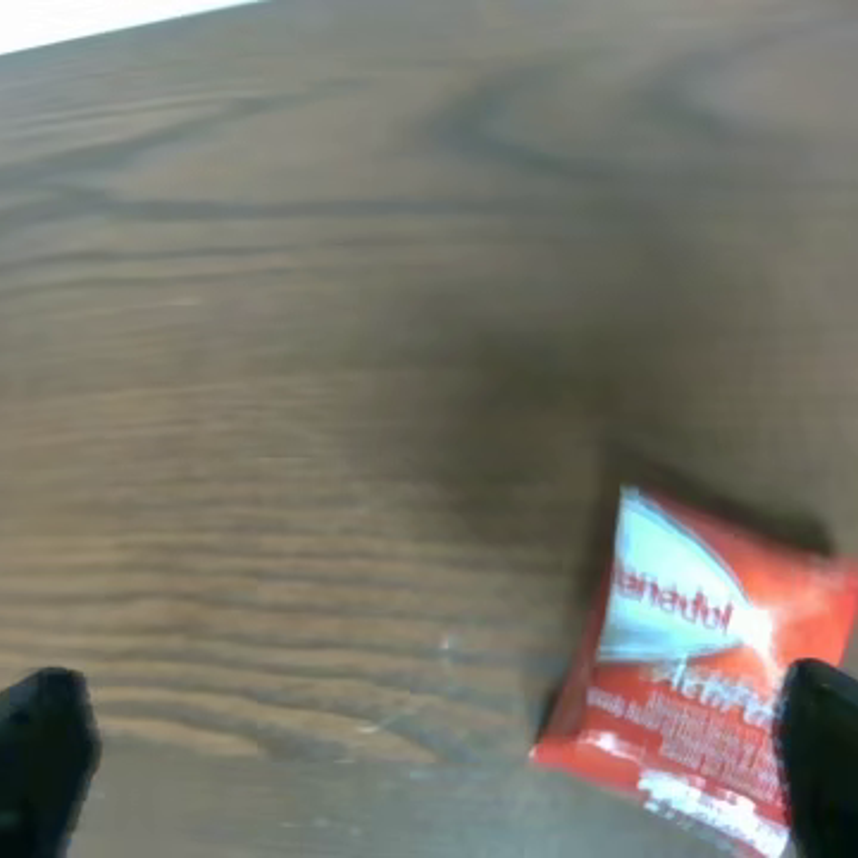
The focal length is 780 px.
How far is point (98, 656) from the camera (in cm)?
29.5
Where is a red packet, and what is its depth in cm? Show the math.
Pixel: (725, 606)
Edge pixels: (655, 808), (750, 530)
Size in the image = √((750 - 655)² + (808 - 530)²) = 294 px
Real size ≈ 8.1 cm
Distance from the camera = focal length × real size / size in the image = 780 × 8.1 / 294 = 21.5 cm
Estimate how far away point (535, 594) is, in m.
0.261
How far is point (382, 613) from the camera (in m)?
0.272
